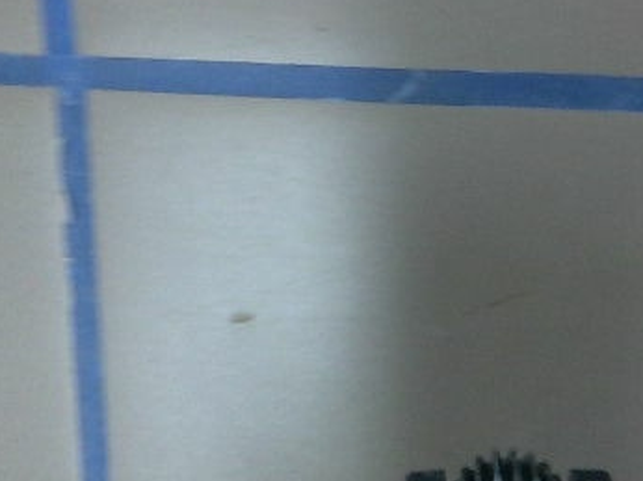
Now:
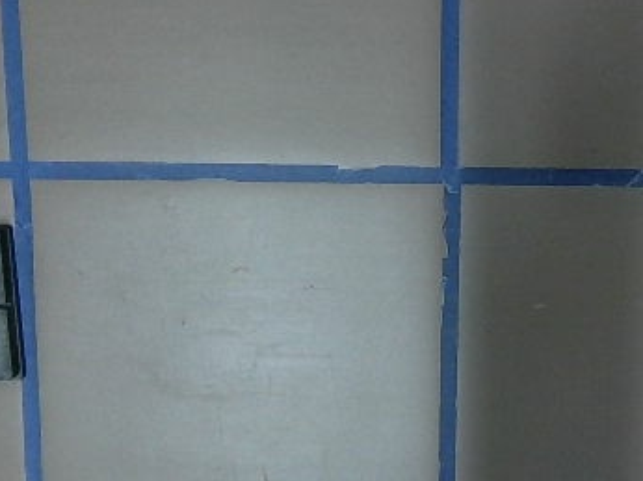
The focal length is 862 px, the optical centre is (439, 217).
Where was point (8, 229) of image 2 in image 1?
out of view
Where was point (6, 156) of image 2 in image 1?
out of view
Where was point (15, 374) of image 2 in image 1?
out of view
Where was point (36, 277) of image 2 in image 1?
out of view
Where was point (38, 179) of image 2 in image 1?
out of view
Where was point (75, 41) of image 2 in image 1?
out of view
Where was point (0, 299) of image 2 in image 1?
out of view
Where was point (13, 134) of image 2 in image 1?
out of view
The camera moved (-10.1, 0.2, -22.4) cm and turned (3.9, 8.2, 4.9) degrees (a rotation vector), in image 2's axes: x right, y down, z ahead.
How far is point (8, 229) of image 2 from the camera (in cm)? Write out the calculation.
In image 1: out of view, so can't triangulate
Depth by eye ≈ 48.1 cm
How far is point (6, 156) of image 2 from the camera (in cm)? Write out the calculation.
In image 1: out of view, so can't triangulate
Depth by eye ≈ 47.8 cm
